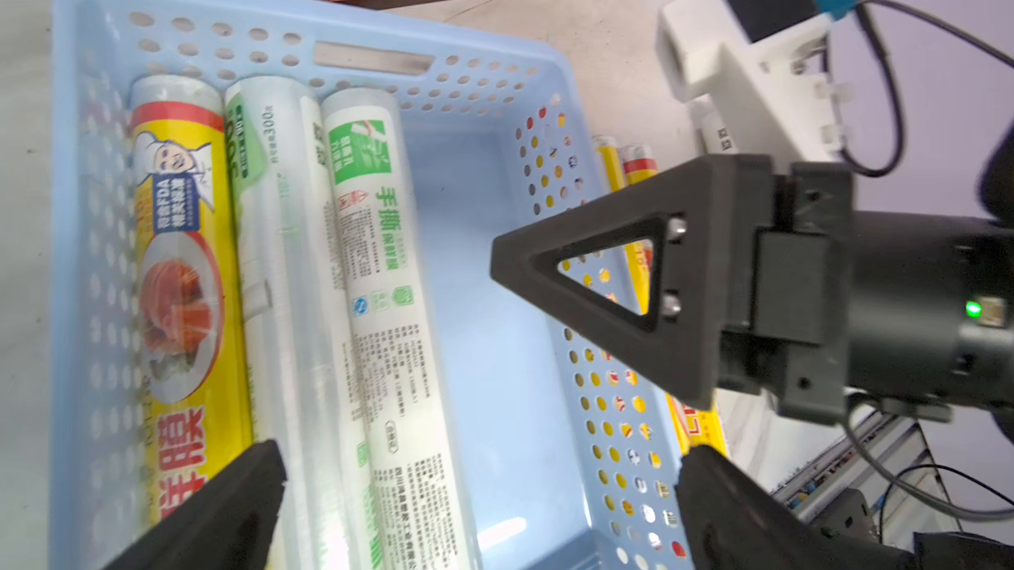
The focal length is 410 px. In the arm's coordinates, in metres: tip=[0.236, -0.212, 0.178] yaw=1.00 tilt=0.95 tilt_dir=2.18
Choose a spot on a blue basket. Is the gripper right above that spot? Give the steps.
Blue basket: pixel (571, 488)
Spot straight below the gripper: (366, 440)
Gap right in the image ≈ 0.152 m
Gap up in the image ≈ -0.035 m
Image right, in the arm's axes = (cos(yaw), sin(yaw)) = (cos(1.00), sin(1.00)) = (0.540, 0.841)
Image up, in the arm's axes = (-sin(yaw), cos(yaw)) = (-0.841, 0.540)
Move = gap right · image right + gap up · image up = 0.152 · (0.540, 0.841) + (-0.035) · (-0.841, 0.540) = (0.112, 0.109) m
Target = tip + move = (0.236, -0.212) + (0.112, 0.109) = (0.348, -0.103) m
Distance to move = √(0.112² + 0.109²) = 0.156 m
Lined up (within 0.02 m)? 0.156 ≥ 0.02, so no
